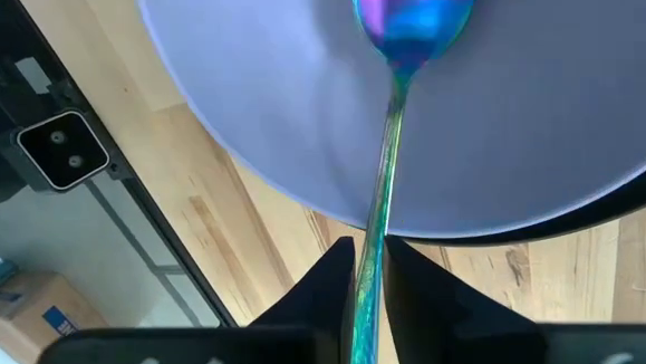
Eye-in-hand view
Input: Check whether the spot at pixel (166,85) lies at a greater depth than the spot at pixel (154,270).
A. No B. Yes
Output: A
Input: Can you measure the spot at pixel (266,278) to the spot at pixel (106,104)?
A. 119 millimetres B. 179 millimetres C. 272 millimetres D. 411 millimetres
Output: B
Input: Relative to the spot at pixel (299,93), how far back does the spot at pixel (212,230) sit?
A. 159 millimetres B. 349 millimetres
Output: A
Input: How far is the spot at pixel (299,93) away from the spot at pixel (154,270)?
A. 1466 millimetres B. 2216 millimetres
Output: B
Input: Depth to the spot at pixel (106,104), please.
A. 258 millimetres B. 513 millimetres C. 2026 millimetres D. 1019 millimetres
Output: A
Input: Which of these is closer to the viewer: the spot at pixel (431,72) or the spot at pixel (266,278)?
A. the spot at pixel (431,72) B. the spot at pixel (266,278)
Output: A
